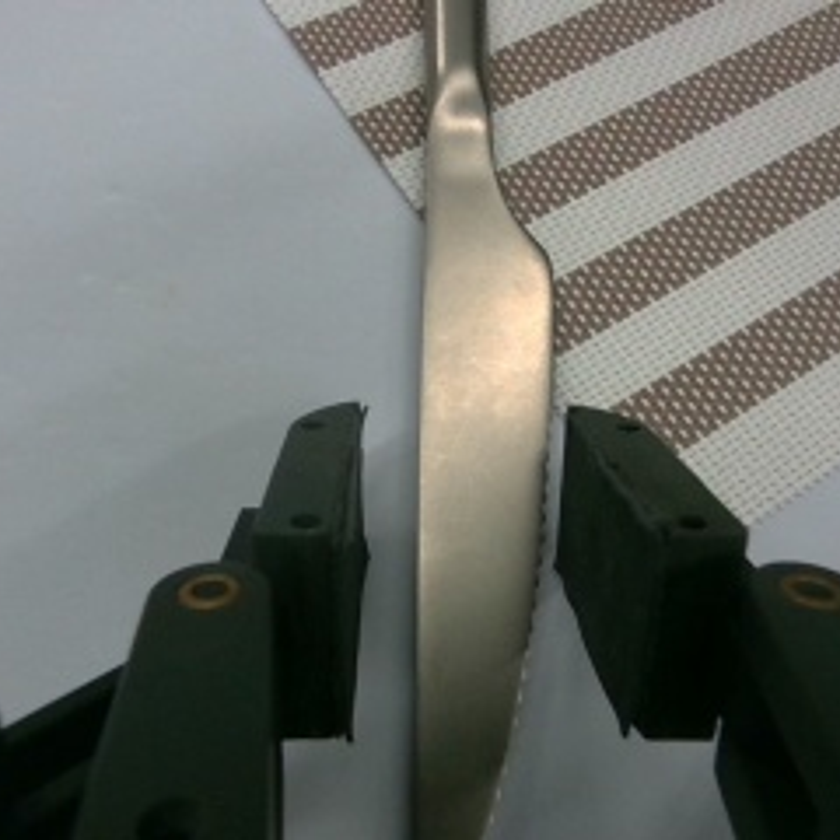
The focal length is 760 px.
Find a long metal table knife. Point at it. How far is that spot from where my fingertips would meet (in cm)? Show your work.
Where the fingertips would meet: pixel (468, 472), depth ≈ 11.4 cm
Long metal table knife: pixel (484, 309), depth ≈ 12.1 cm
Forward = object depth - fingertip depth = 12.1 - 11.4 = 0.7 cm
Right of the fingertips ≈ 0.3 cm
Down from the fingertips ≈ -2.5 cm
Distance = √(forward² + right² + down²) = √(0.7² + 0.3² + (-2.5)²) = 2.6 cm
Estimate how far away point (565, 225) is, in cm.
12.9
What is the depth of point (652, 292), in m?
0.126
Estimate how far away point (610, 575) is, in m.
0.080
